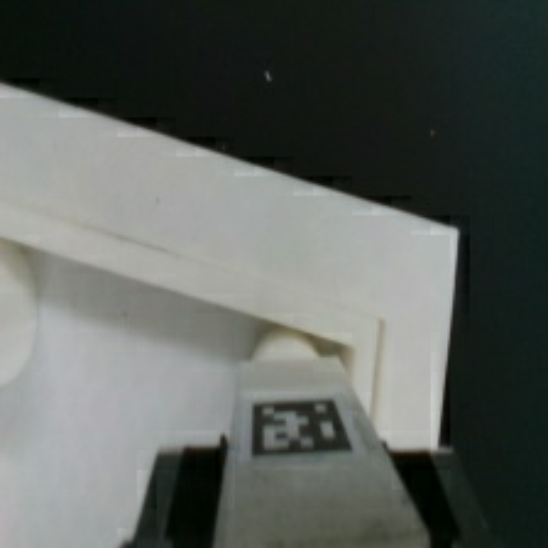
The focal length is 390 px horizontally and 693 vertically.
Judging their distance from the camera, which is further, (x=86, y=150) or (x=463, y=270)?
(x=463, y=270)

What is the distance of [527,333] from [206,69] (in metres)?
0.136

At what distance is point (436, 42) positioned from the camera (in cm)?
14.7

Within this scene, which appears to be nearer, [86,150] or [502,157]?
[86,150]

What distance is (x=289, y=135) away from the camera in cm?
14.8

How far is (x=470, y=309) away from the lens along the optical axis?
5.87 inches

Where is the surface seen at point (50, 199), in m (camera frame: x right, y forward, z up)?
(-0.071, 0.120, 0.012)

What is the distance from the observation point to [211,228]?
120 mm

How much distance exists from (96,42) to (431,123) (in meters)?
0.128

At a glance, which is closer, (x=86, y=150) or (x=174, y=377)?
(x=86, y=150)

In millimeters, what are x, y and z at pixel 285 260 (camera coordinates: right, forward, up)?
(2, 120, 2)

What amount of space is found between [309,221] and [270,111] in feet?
0.130

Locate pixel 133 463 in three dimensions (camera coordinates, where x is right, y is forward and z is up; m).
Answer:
(-0.056, 0.150, -0.042)

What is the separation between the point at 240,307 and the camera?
121 millimetres

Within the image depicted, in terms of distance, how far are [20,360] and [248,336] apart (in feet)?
0.278

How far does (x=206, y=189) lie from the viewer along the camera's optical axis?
0.394 feet

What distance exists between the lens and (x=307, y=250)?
12.0 centimetres

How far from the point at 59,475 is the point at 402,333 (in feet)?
0.431

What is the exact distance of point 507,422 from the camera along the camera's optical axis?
0.493ft

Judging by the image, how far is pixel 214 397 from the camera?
149 millimetres

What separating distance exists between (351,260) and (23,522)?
13.9 centimetres
